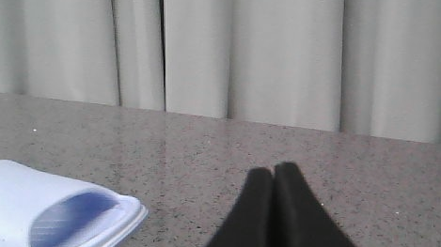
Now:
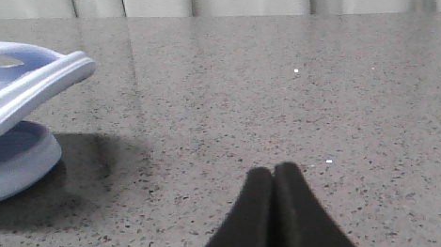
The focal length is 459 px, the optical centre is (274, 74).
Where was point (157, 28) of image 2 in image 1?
[193, 129]
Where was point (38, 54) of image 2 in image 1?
[97, 193]
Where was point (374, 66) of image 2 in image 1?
[398, 209]
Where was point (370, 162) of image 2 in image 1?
out of view
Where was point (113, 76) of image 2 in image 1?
[150, 185]
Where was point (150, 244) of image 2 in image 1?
out of view
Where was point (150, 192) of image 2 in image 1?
out of view
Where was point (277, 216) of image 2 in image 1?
on the gripper
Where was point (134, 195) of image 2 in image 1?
out of view
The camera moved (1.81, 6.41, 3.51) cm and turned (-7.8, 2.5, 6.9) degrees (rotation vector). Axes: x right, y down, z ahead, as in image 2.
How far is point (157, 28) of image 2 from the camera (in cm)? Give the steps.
In image 1: (193, 129)
Lens distortion: small
With the camera's turn undone = (193, 129) rotated by (7.8, -2.5, -6.9) degrees = (176, 77)
Parallax in y = 77 − 28 = 49 px
Pixels from centre = 77 − 74 = 3 px
Depth = (focal length × move down − pixels from centre × move ahead) ÷ parallax = (459 × 6.41 − 3 × 3.51) ÷ 49 = (2942.19 − 10.53) ÷ 49 = 2931.66 ÷ 49 = 59.8 cm
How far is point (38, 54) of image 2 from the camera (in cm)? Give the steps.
In image 1: (97, 193)
Lens distortion: small
With the camera's turn undone = (97, 193) rotated by (7.8, -2.5, -6.9) degrees = (91, 151)
Parallax in y = 151 − 54 = 97 px
Pixels from centre = 151 − 74 = 77 px
Depth = (focal length × move down − pixels from centre × move ahead) ÷ parallax = (459 × 6.41 − 77 × 3.51) ÷ 97 = (2942.19 − 270.27) ÷ 97 = 2671.92 ÷ 97 = 27.5 cm
